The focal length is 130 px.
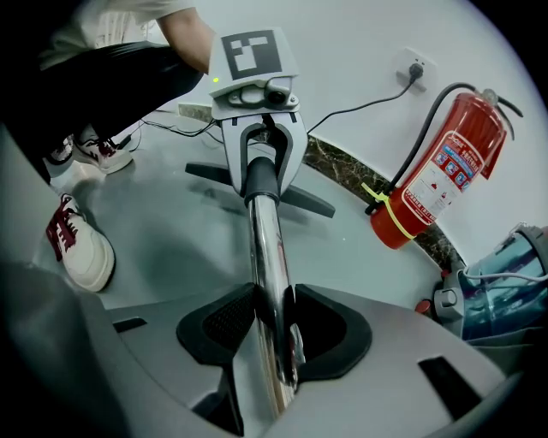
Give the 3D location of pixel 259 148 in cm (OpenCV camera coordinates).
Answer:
(-6.1, -26.7, 43.8)

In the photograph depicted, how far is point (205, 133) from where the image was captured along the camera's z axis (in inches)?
17.95

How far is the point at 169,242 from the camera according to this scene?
187mm

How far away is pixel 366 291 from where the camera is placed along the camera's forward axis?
206mm

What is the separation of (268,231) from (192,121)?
841 mm

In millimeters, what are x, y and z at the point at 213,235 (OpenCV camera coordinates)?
(-110, 27, 215)

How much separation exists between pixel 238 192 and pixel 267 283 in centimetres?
11.9

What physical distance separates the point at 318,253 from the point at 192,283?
0.727 feet

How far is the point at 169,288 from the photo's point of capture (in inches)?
5.78

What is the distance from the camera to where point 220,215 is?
0.243 metres

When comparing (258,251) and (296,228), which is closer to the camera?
(258,251)

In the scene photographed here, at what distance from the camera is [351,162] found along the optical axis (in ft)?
1.144

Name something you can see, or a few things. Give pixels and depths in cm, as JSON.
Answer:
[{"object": "chrome wand", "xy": [267, 257], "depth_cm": 10.3}]

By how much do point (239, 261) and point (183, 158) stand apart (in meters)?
0.370

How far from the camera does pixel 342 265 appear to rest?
0.232 meters

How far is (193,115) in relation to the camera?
0.559m

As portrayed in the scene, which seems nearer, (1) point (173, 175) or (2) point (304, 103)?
(1) point (173, 175)

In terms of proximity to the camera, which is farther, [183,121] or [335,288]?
[183,121]
